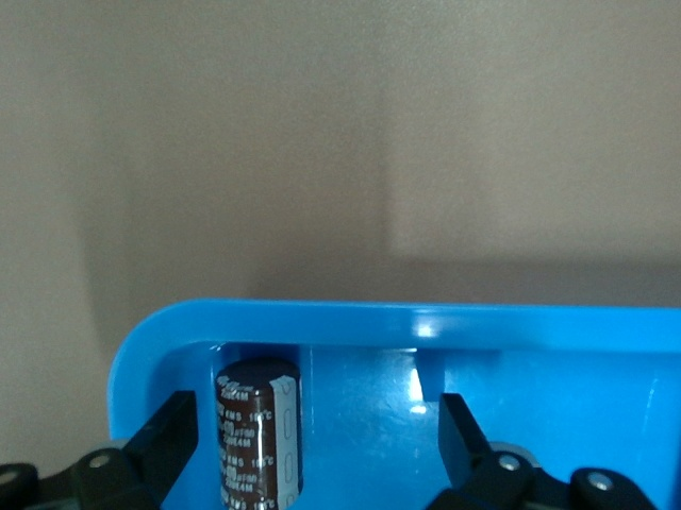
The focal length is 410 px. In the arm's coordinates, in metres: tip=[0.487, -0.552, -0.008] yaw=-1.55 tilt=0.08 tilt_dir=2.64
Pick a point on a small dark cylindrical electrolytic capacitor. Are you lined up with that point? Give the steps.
Small dark cylindrical electrolytic capacitor: pixel (259, 390)
Where the gripper would land: (318, 415)
Error right in the picture ≈ -0.014 m
Error up in the picture ≈ 0.026 m
Picture right, in the arm's axes = (cos(yaw), sin(yaw)) = (cos(-1.55), sin(-1.55)) = (0.021, -1.000)
Picture up, in the arm's axes = (-sin(yaw), cos(yaw)) = (1.000, 0.021)
Move = error right × picture right + error up × picture up = -0.014 × (0.021, -1.000) + 0.026 × (1.000, 0.021) = (0.026, 0.015) m
New position = tip + move = (0.487, -0.552) + (0.026, 0.015) = (0.513, -0.537) m
Length of the move = √(0.026² + 0.015²) = 0.030 m
Lined up (within 0.02 m)? 0.030 ≥ 0.02, so no
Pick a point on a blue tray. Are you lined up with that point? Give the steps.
Blue tray: pixel (576, 385)
Where the gripper would land: (318, 415)
Error right in the picture ≈ 0.098 m
Error up in the picture ≈ 0.014 m
Picture right, in the arm's axes = (cos(yaw), sin(yaw)) = (cos(-1.55), sin(-1.55)) = (0.021, -1.000)
Picture up, in the arm's axes = (-sin(yaw), cos(yaw)) = (1.000, 0.021)
Move = error right × picture right + error up × picture up = 0.098 × (0.021, -1.000) + 0.014 × (1.000, 0.021) = (0.016, -0.098) m
New position = tip + move = (0.487, -0.552) + (0.016, -0.098) = (0.503, -0.650) m
Length of the move = √(0.016² + (-0.098)²) = 0.099 m
Lined up (within 0.02 m)? 0.099 ≥ 0.02, so no
